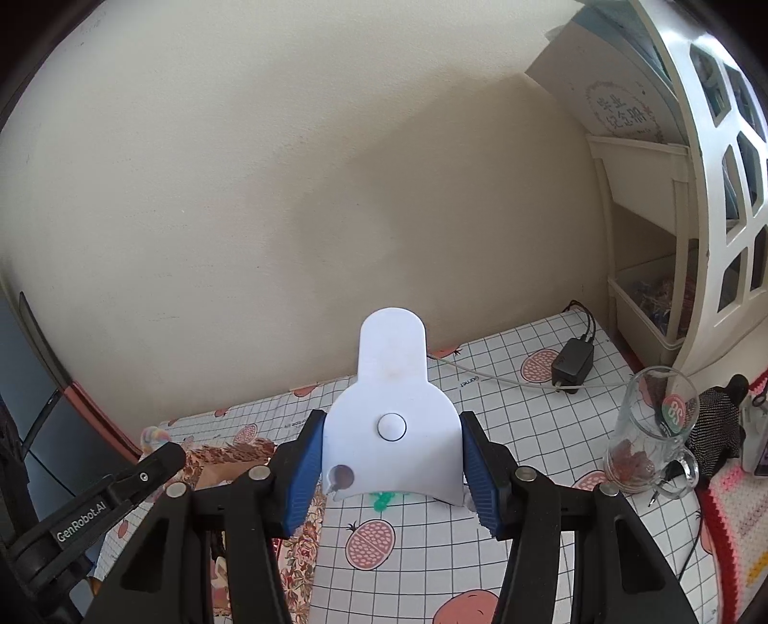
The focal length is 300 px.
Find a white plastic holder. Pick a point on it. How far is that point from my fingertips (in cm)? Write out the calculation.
Where the fingertips would meet: at (391, 419), depth ≈ 12.9 cm
White plastic holder: at (391, 413), depth ≈ 10.7 cm
Forward = object depth − fingertip depth = 10.7 − 12.9 = -2.2 cm
Right of the fingertips ≈ 0.0 cm
Down from the fingertips ≈ -0.9 cm
Total distance = √(forward² + right² + down²) = √((-2.2)² + 0.0² + (-0.9)²) = 2.4 cm
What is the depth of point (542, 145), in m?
0.343
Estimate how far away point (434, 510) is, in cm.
29.9
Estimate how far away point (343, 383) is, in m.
0.554
